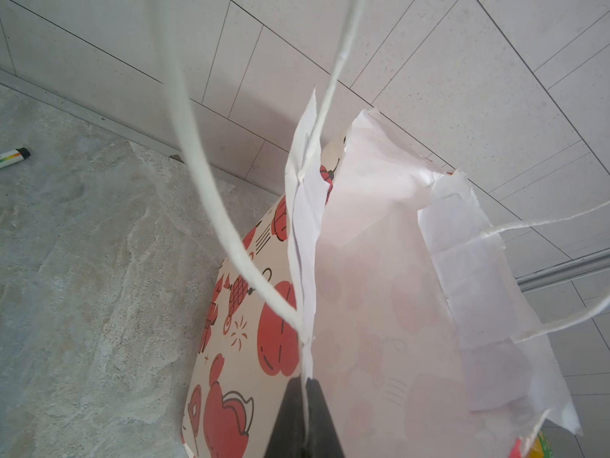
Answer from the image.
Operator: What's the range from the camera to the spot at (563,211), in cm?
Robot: roughly 53.2 cm
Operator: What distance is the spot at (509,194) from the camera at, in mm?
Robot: roughly 502 mm
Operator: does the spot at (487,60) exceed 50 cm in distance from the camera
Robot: no
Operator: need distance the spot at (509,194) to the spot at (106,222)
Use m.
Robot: roughly 0.660 m
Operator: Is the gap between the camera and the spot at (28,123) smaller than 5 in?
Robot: no
